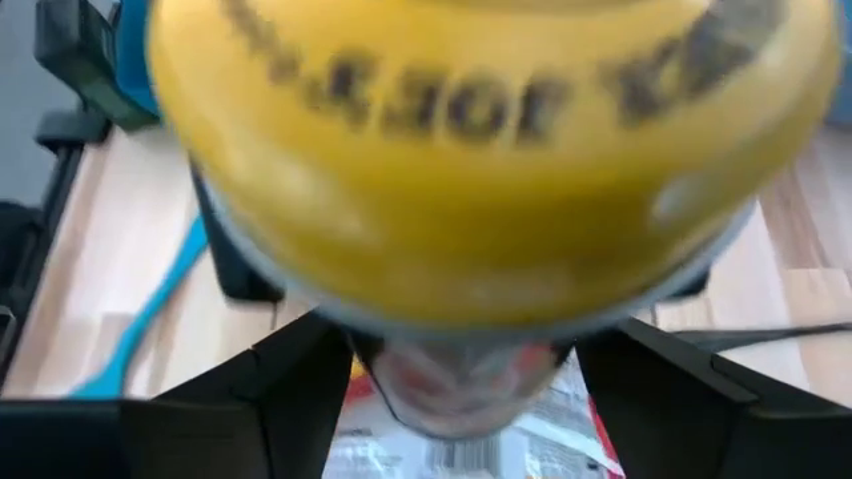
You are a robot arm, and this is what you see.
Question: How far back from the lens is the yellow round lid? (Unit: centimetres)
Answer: ~4.2 centimetres

